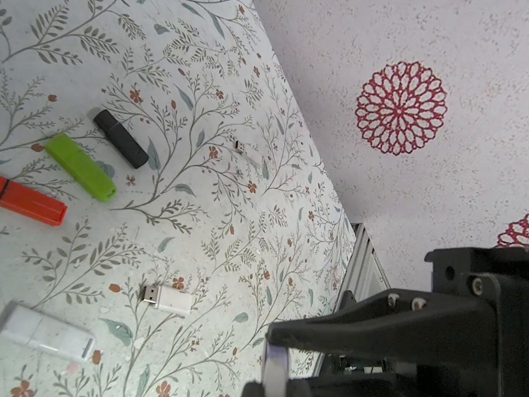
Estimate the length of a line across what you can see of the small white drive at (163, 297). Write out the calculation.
Actual size ≈ 4.7 cm
Opposite edges: (142, 290), (191, 307)
Size in the image = √((191 - 142)² + (307 - 290)²) = 52 px
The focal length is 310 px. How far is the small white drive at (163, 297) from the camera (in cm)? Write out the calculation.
Distance from the camera = focal length × actual size / size in the image = 310 × 4.7 / 52 = 28.0 cm
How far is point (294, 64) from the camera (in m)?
0.676
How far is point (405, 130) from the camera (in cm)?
66.0
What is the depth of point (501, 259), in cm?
12.8
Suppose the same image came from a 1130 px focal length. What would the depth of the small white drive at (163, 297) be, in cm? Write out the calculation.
Distance from the camera = focal length × actual size / size in the image = 1130 × 4.7 / 52 = 102.1 cm
